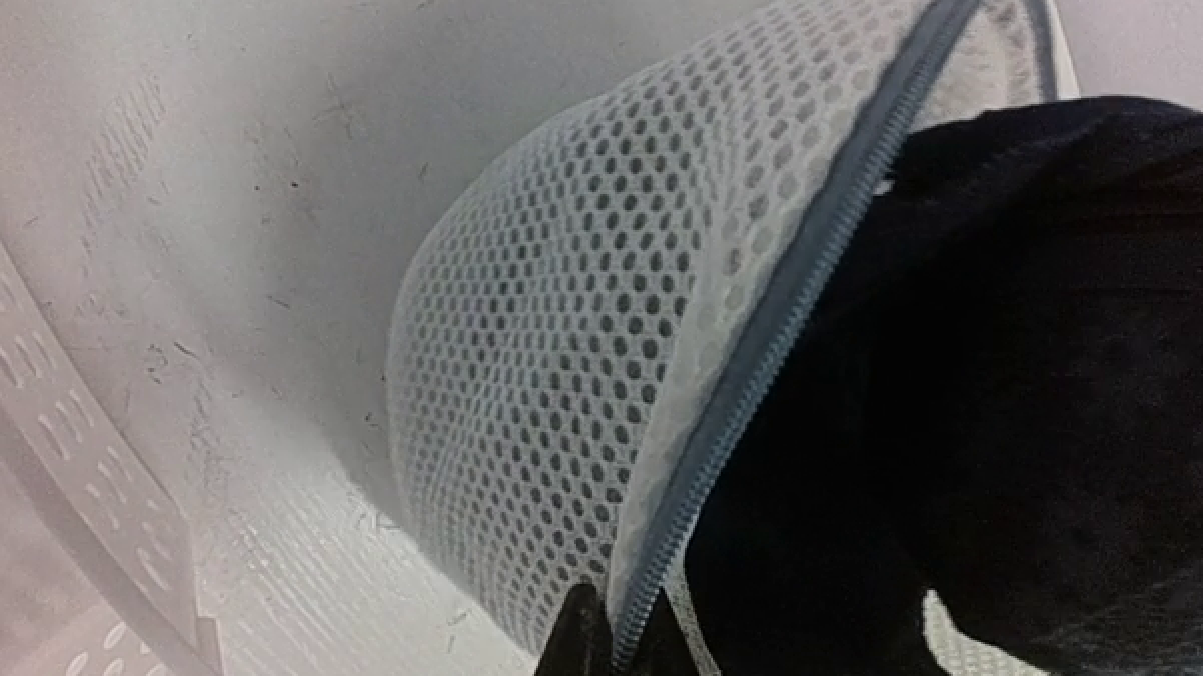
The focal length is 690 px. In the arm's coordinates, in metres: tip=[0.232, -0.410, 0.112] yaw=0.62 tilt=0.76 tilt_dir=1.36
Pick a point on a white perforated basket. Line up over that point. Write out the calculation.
White perforated basket: at (109, 653)
Spot straight below the gripper: (406, 464)
Error right in the image ≈ -0.092 m
Error up in the image ≈ -0.051 m
Image right, in the arm's axes = (cos(yaw), sin(yaw)) = (cos(0.62), sin(0.62)) = (0.814, 0.581)
Image up, in the arm's axes = (-sin(yaw), cos(yaw)) = (-0.581, 0.814)
Move = error right × image right + error up × image up = -0.092 × (0.814, 0.581) + (-0.051) × (-0.581, 0.814) = (-0.045, -0.095) m
Goal = tip + move = (0.232, -0.410) + (-0.045, -0.095) = (0.187, -0.505) m
Length of the move = √((-0.045)² + (-0.095)²) = 0.105 m
Lined up already (within 0.02 m)? 0.105 ≥ 0.02, so no
